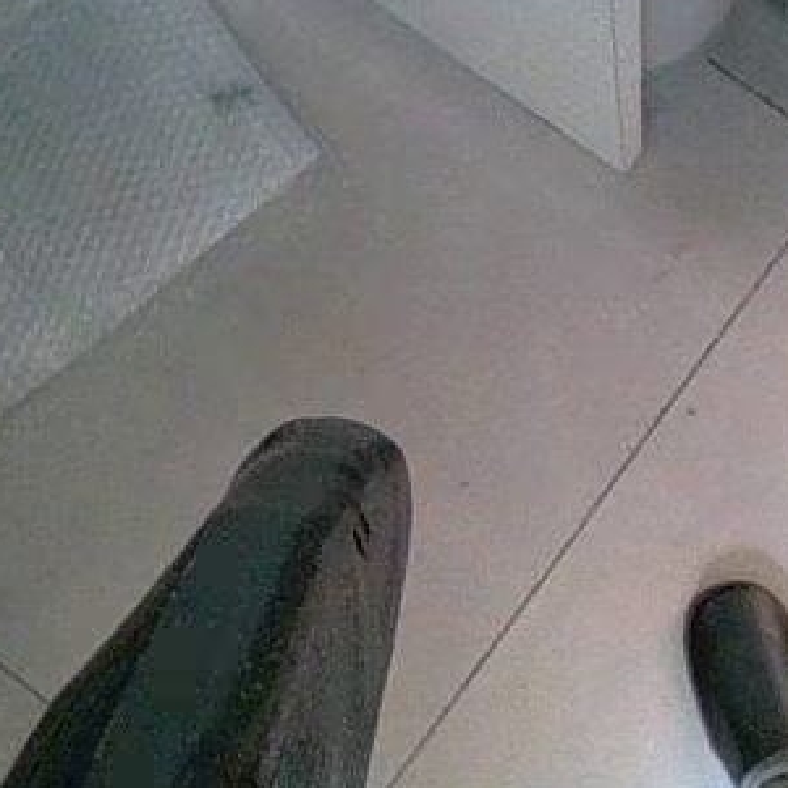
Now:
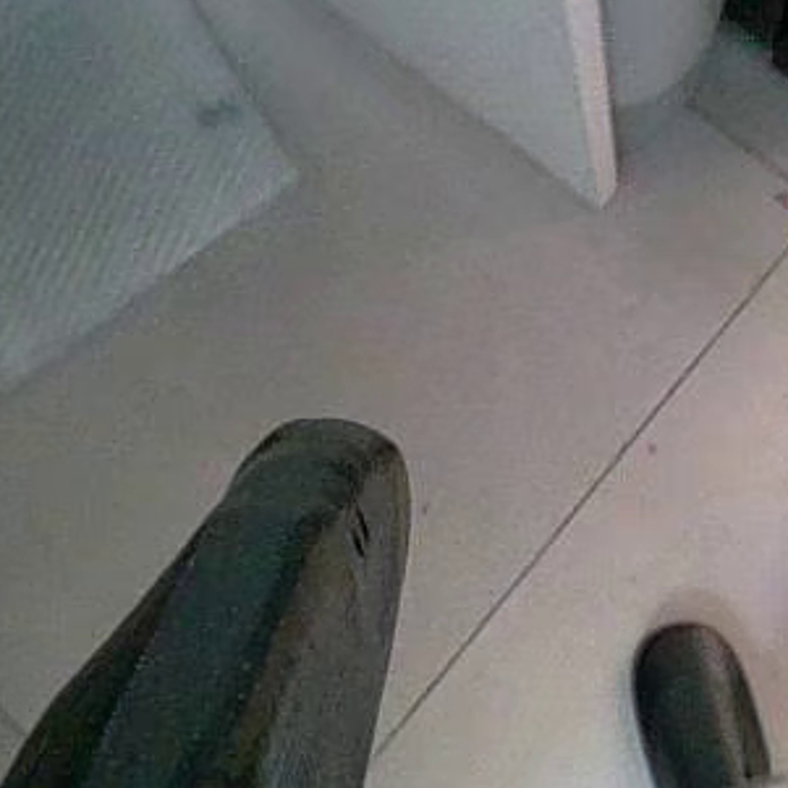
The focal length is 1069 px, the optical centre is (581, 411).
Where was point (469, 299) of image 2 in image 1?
[499, 272]
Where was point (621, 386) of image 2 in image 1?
[656, 351]
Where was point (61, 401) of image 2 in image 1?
[94, 396]
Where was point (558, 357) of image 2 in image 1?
[591, 325]
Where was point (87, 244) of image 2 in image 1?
[109, 236]
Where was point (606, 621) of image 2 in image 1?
[653, 586]
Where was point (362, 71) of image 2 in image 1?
[376, 45]
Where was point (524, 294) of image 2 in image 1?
[554, 263]
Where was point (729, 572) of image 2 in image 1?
[772, 530]
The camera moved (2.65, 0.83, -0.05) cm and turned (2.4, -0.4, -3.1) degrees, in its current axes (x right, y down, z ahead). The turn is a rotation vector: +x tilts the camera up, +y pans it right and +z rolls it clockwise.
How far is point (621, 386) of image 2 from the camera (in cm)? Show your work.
In image 1: (656, 351)
Lens distortion: small
Corrected for the turn = (656, 351) rotated by (-2.4, 0.4, 3.1) degrees = (665, 400)
Disparity in x = 665 − 621 = 44 px
Pixels from centre = 665 − 581 = 84 px
Depth = (focal length × move right − pixels from centre × move ahead) ÷ disparity = (1069 × 2.65 − 84 × (-0.05)) ÷ 44 = (2832.85 − (-4.2)) ÷ 44 = 2837.05 ÷ 44 = 64.5 cm
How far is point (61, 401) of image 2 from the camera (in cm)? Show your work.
In image 1: (94, 396)
Lens distortion: small
Corrected for the turn = (94, 396) rotated by (-2.4, 0.4, 3.1) degrees = (103, 415)
Disparity in x = 103 − 61 = 42 px
Pixels from centre = 103 − 581 = -478 px
Depth = (focal length × move right − pixels from centre × move ahead) ÷ disparity = (1069 × 2.65 − (-478) × (-0.05)) ÷ 42 = (2832.85 − 23.9) ÷ 42 = 2808.95 ÷ 42 = 66.9 cm
